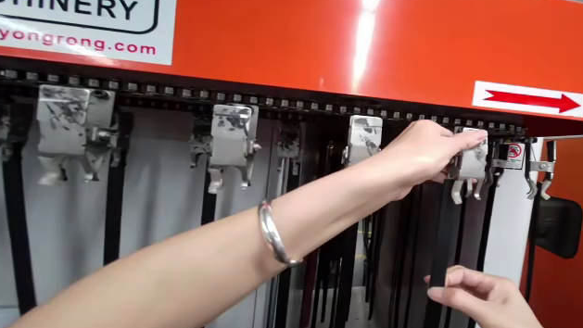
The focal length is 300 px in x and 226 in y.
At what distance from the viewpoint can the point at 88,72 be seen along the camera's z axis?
0.967 feet

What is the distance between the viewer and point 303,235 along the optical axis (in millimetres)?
193

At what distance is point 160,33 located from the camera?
26.7 centimetres

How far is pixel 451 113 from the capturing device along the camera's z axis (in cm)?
26.7

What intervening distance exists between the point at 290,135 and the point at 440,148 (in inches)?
9.96

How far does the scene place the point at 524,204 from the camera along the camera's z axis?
0.48 meters

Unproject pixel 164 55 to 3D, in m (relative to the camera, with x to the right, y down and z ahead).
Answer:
(-0.088, -0.108, 0.268)

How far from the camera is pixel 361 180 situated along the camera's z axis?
18.9 centimetres

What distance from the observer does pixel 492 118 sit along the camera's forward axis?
259 millimetres

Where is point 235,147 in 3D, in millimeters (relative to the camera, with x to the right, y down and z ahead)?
(-39, -17, 257)

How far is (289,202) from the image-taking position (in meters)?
0.19

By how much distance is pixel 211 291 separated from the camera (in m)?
0.19

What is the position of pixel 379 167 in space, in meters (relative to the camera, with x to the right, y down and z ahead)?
(0.057, 0.004, 0.193)

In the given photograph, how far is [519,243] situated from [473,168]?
0.45m
